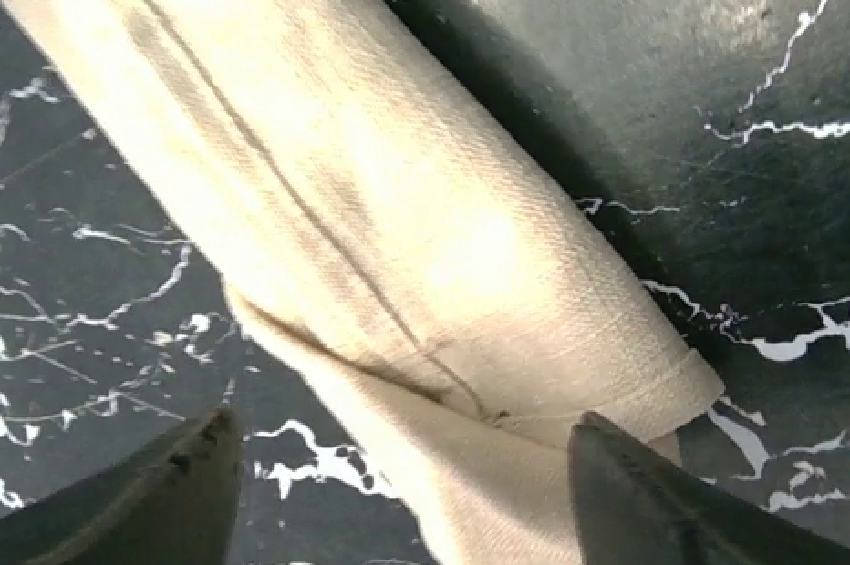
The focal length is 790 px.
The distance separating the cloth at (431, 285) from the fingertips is 3.8 cm.
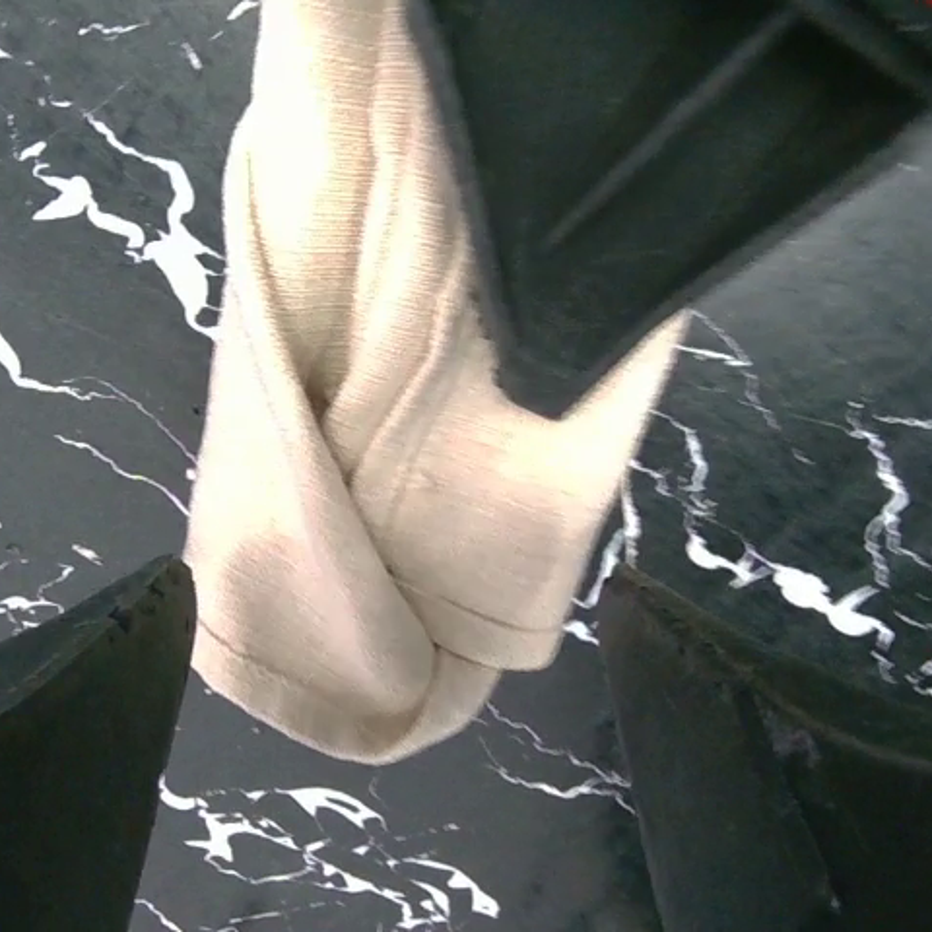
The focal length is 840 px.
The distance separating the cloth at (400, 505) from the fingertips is 2.1 cm.
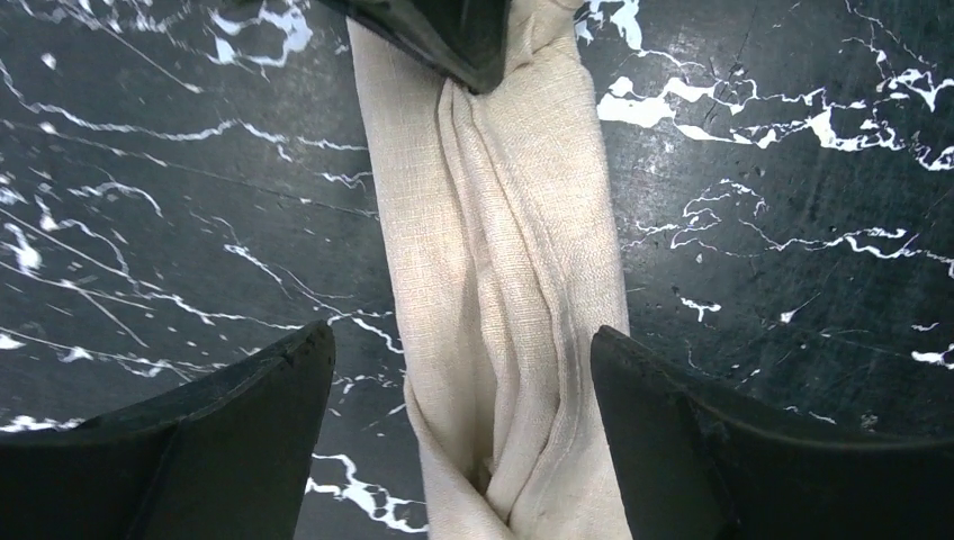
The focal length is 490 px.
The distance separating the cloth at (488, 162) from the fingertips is 6.2 cm.
